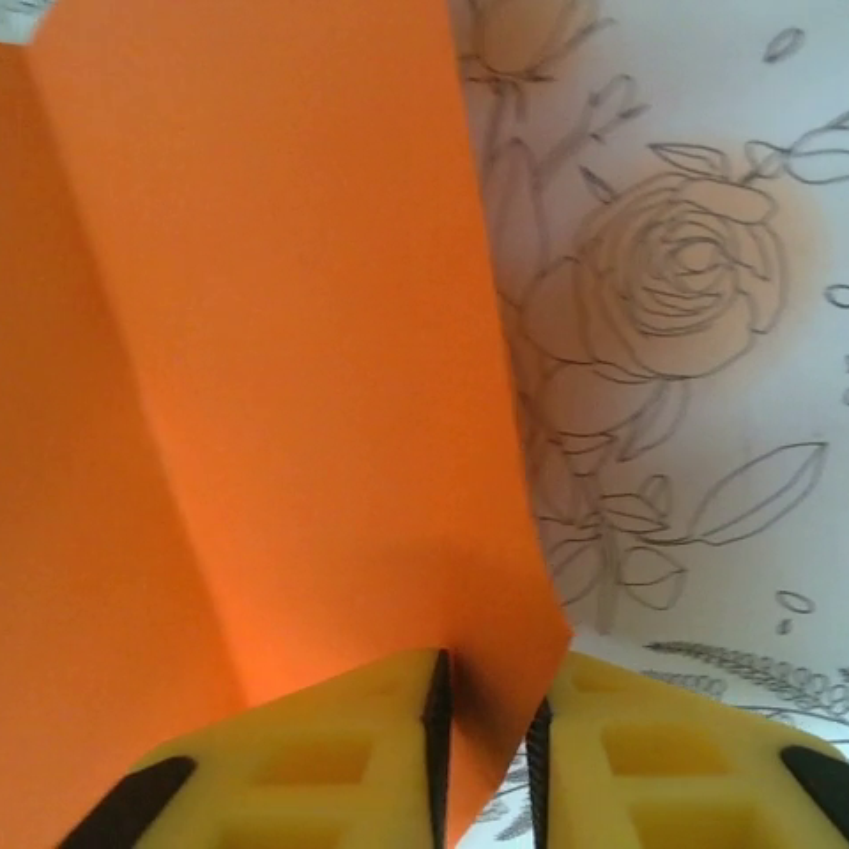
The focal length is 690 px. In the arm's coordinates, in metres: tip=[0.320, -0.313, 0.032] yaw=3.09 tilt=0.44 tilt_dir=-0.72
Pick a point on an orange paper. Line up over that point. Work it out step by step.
Orange paper: at (211, 451)
Where the gripper would land: (488, 677)
Gap right in the image ≈ -0.057 m
Gap up in the image ≈ 0.024 m
Image right, in the arm's axes = (cos(yaw), sin(yaw)) = (cos(3.09), sin(3.09)) = (-0.999, 0.052)
Image up, in the arm's axes = (-sin(yaw), cos(yaw)) = (-0.052, -0.999)
Move = gap right × image right + gap up × image up = -0.057 × (-0.999, 0.052) + 0.024 × (-0.052, -0.999) = (0.056, -0.027) m
Target = tip + move = (0.320, -0.313) + (0.056, -0.027) = (0.376, -0.340) m
Length of the move = √(0.056² + (-0.027)²) = 0.062 m
Lined up before moving (within 0.02 m)? 0.062 ≥ 0.02, so no
